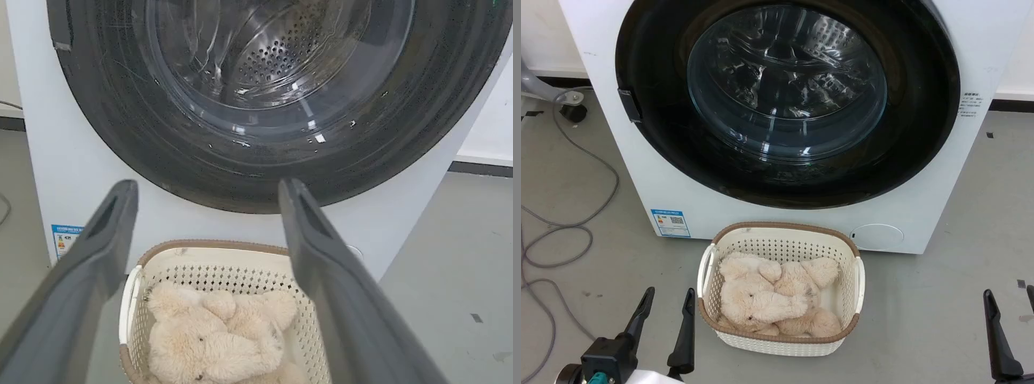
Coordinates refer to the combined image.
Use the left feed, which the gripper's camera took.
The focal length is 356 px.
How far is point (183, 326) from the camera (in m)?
0.461
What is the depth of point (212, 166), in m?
0.491
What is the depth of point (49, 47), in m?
0.416
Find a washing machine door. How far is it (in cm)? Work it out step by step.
Location: (466, 62)
Endpoints: (60, 65), (495, 65)
Size in the image = 495 - 60 = 435 px
True size ~ 49.9 cm
Distance from the camera = focal length * true size / size in the image = 356 * 49.9 / 435 = 40.8 cm
